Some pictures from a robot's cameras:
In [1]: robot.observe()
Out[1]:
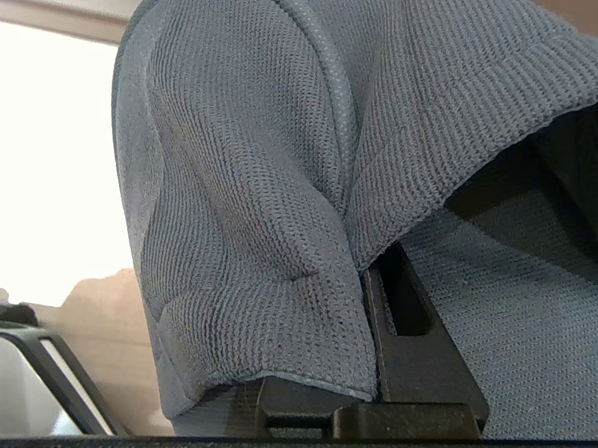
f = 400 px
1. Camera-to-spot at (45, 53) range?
Looking through the camera, the spot at (45, 53) is about 62.2 centimeters away.
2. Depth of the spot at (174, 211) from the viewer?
Measured from the camera, the spot at (174, 211) is 10.9 centimeters away.
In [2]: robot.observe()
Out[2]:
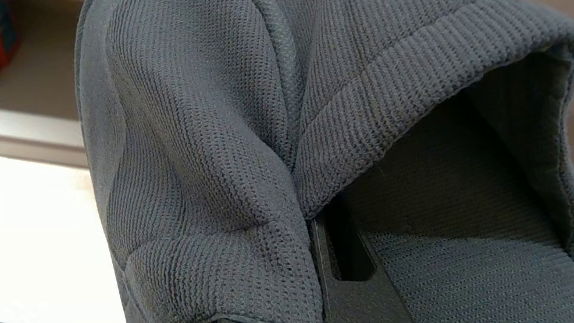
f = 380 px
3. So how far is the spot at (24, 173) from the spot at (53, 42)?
The distance of the spot at (24, 173) from the spot at (53, 42) is about 37.7 centimeters.
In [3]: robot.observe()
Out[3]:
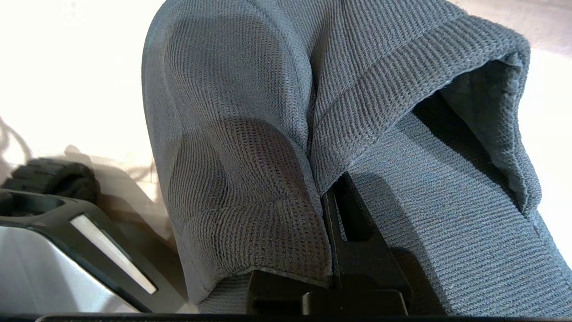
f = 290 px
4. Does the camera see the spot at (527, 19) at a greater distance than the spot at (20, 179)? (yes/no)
Yes
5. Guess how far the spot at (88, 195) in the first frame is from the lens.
The estimated depth of the spot at (88, 195) in the first frame from the camera is 59.2 centimeters.
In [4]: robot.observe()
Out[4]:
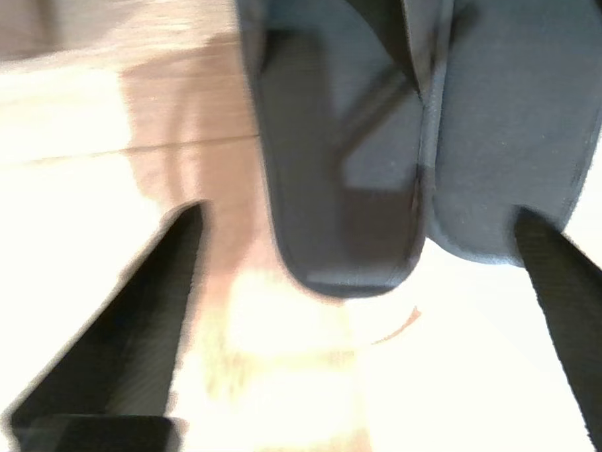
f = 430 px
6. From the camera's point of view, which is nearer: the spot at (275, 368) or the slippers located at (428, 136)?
Between the spot at (275, 368) and the slippers located at (428, 136), the one more in the foreground is the slippers located at (428, 136).
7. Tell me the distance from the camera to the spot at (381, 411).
The spot at (381, 411) sits 23.2 centimeters from the camera.
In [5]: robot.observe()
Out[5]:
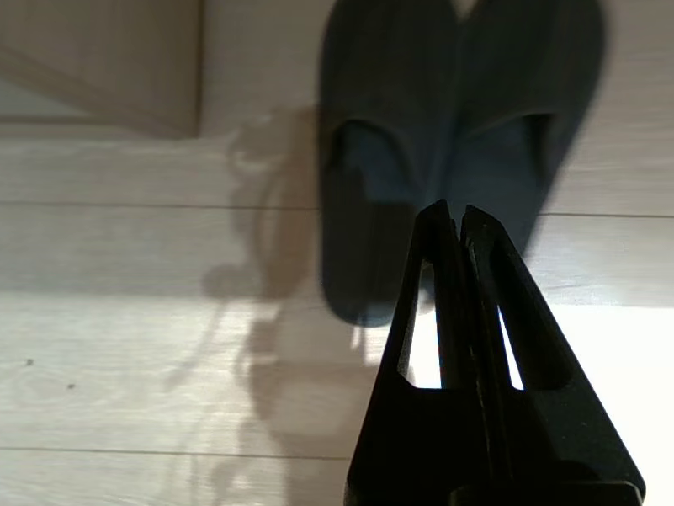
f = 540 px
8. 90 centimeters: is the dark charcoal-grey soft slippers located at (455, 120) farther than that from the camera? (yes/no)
No
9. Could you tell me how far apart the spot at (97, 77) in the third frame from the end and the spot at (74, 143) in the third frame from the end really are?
Measured point to point, the spot at (97, 77) in the third frame from the end and the spot at (74, 143) in the third frame from the end are 11.6 centimeters apart.
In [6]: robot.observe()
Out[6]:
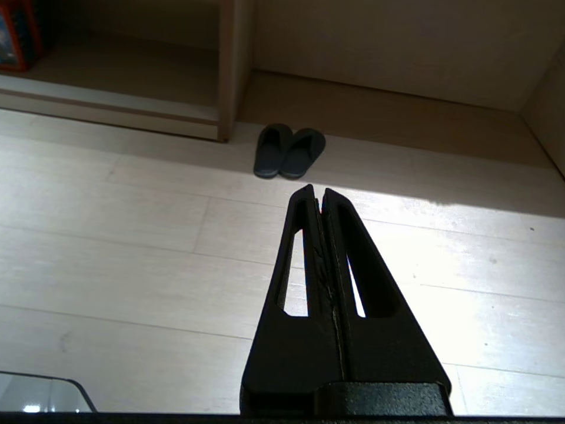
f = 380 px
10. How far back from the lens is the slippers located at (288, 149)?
From the viewpoint of this photo, the slippers located at (288, 149) are 118.5 centimeters away.
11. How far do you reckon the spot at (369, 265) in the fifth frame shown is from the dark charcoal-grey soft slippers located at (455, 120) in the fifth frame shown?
The straight-line distance between the spot at (369, 265) in the fifth frame shown and the dark charcoal-grey soft slippers located at (455, 120) in the fifth frame shown is 12.2 centimeters.
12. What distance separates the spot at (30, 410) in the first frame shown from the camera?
The spot at (30, 410) in the first frame shown sits 32.2 centimeters from the camera.
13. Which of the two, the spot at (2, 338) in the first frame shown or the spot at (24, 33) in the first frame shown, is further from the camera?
Of the spot at (2, 338) in the first frame shown and the spot at (24, 33) in the first frame shown, the one farther from the camera is the spot at (24, 33) in the first frame shown.
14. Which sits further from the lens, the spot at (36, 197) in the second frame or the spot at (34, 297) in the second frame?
In terms of distance to the camera, between the spot at (34, 297) in the second frame and the spot at (36, 197) in the second frame the larger belongs to the spot at (36, 197) in the second frame.
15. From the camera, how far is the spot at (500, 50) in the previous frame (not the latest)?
The spot at (500, 50) in the previous frame (not the latest) sits 36.8 centimeters from the camera.
